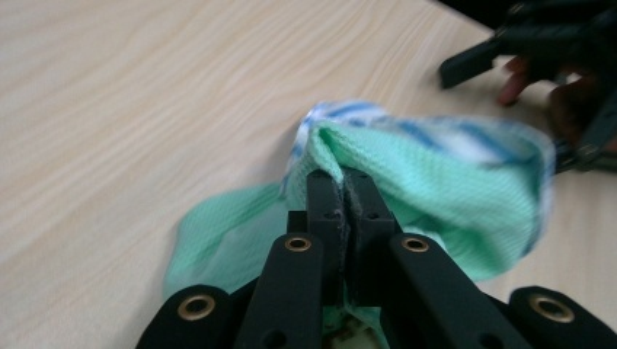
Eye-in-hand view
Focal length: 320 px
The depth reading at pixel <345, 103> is 21 centimetres.
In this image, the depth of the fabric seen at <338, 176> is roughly 11 centimetres.
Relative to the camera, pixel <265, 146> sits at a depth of 18 centimetres.
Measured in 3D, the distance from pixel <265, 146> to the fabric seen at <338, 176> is 8 centimetres.
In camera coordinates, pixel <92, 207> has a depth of 14 centimetres.
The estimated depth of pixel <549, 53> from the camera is 20 centimetres.
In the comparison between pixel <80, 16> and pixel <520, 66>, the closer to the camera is pixel <80, 16>.
